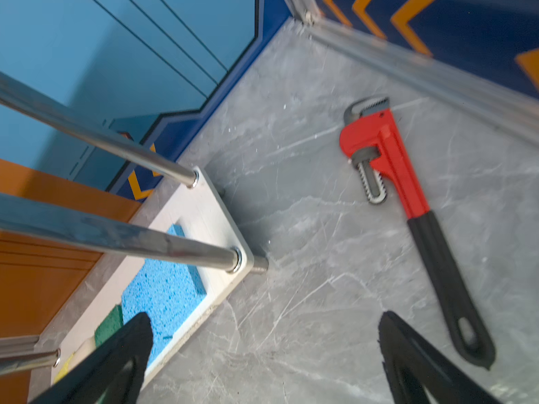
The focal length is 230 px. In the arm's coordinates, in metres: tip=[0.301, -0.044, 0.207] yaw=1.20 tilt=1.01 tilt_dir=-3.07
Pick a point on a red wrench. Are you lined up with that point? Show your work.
Red wrench: at (392, 152)
Spot straight below the gripper: (371, 310)
Offset right in the picture: about 0.052 m
Offset up in the picture: about 0.156 m
Picture right, in the arm's axes = (cos(yaw), sin(yaw)) = (cos(1.20), sin(1.20)) = (0.362, 0.932)
Picture up, in the arm's axes = (-sin(yaw), cos(yaw)) = (-0.932, 0.362)
Move = offset right * picture right + offset up * picture up = 0.052 * (0.362, 0.932) + 0.156 * (-0.932, 0.362) = (-0.127, 0.105) m
Goal = tip + move = (0.301, -0.044) + (-0.127, 0.105) = (0.174, 0.061) m
Length of the move = sqrt((-0.127)^2 + 0.105^2) = 0.165 m
Lined up (within 0.02 m)? 0.165 >= 0.02, so no
